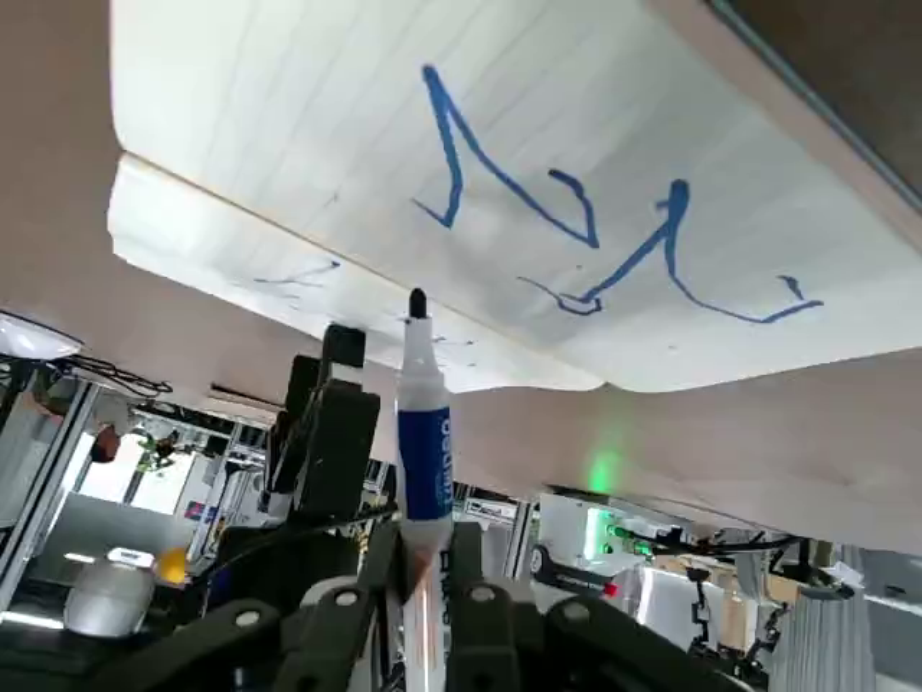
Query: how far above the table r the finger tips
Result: 9.3 centimeters
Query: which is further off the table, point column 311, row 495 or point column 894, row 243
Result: point column 311, row 495
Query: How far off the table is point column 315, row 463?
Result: 7.8 centimeters
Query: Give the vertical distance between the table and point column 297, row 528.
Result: 10.8 centimeters
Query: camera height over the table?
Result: 8.4 centimeters
